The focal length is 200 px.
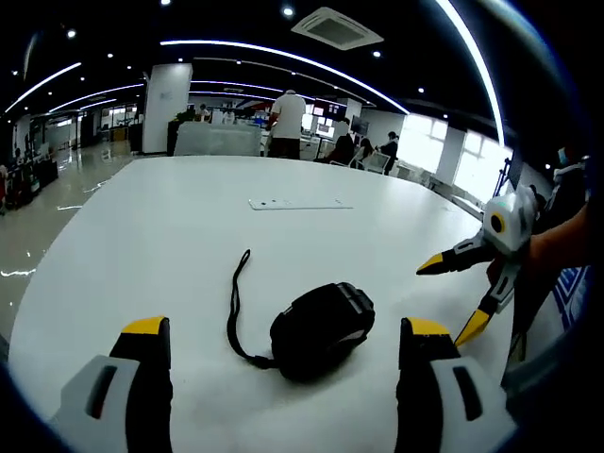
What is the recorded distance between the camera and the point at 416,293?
0.272 meters

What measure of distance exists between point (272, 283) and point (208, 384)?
144mm

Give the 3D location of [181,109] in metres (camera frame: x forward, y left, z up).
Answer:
(3.908, 3.017, 3.293)

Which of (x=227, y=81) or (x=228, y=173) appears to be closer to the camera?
(x=228, y=173)

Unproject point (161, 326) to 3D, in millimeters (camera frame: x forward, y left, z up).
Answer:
(81, 72, -51)

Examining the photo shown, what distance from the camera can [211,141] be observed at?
851 mm

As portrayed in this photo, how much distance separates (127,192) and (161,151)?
16.944 ft

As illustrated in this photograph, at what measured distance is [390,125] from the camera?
18.025 ft

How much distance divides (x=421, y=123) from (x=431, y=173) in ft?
5.738

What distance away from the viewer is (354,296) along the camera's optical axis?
0.435ft

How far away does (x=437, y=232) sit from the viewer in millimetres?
578

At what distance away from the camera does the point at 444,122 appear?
394.2 centimetres

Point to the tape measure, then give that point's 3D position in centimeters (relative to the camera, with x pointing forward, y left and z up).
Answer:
(321, 328), at (12.1, -1.7, -6.4)

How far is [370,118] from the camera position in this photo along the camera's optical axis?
6.049 m

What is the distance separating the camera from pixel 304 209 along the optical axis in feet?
1.544

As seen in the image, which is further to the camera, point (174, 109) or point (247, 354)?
point (174, 109)

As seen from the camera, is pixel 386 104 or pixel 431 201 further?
pixel 386 104

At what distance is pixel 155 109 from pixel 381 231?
221.43 inches
